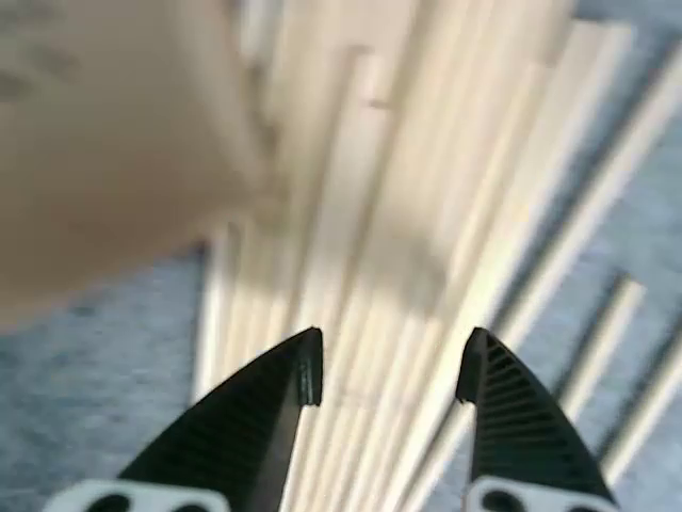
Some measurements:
Report the point-to-point distance between the chopsticks @ (426, 160) and the spot at pixel (561, 84). I need it in cm. Tell me briefly.

Approximately 4.0 cm.

Depth of the chopsticks @ (426, 160) from the viewer? I need it in cm. Tell me briefly.

About 13.3 cm.

how far apart the spot at pixel (309, 307) and the spot at pixel (518, 114)
I need it in cm. Tell me briefly.

Roughly 8.1 cm.

How far is the spot at pixel (212, 80) away from the spot at pixel (480, 18)? I need it in cm. Tell me briefly.

Looks like 6.9 cm.

Of the spot at pixel (309, 307) and the spot at pixel (561, 84), which is a longer way from the camera? Answer in a sentence.

I'd go with the spot at pixel (309, 307).

The spot at pixel (241, 347) to the spot at pixel (534, 477), how far? I need it in cm. Answer in a sentence.

It's about 9.7 cm.

Could you estimate how far the spot at pixel (480, 18) is from the camera? I need it in cm. Tell me briefly.

Somewhere near 12.0 cm.

